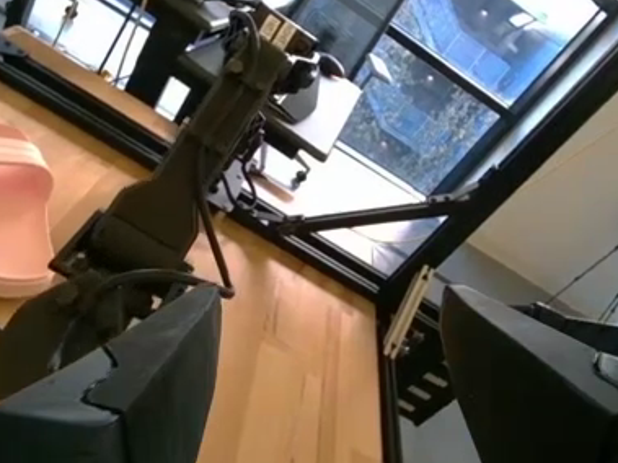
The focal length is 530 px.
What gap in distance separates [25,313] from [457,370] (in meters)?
0.265

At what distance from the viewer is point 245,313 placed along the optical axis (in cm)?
68.4

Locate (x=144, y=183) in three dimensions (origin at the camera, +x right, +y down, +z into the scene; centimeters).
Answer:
(-12.5, -3.6, 39.3)

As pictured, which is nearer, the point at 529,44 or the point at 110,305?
the point at 110,305

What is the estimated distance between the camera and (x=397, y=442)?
0.662m

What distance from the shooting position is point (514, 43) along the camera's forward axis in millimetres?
3283

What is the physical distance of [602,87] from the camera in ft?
2.231

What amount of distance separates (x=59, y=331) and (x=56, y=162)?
1.493 ft

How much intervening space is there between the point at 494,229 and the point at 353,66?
1.549m

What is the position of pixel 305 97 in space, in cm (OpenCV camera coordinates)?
(-0.9, -30.6, 119.4)

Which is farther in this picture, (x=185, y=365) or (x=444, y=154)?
(x=444, y=154)

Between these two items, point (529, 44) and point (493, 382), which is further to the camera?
point (529, 44)

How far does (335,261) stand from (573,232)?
3088 mm

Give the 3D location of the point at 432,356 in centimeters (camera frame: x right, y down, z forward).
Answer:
(21.3, 21.6, 92.9)

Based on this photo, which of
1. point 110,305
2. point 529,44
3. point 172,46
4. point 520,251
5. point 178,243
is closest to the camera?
point 110,305

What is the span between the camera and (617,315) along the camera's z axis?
3.609 m

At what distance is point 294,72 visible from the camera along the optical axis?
0.495 metres

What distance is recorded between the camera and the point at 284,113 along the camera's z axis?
3.501 ft

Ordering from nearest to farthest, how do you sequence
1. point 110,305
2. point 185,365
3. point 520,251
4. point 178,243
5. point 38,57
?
point 185,365, point 110,305, point 178,243, point 38,57, point 520,251

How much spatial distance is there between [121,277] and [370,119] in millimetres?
3371

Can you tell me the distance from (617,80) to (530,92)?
2.953m

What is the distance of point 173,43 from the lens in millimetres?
999

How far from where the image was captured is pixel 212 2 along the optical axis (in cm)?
104.2
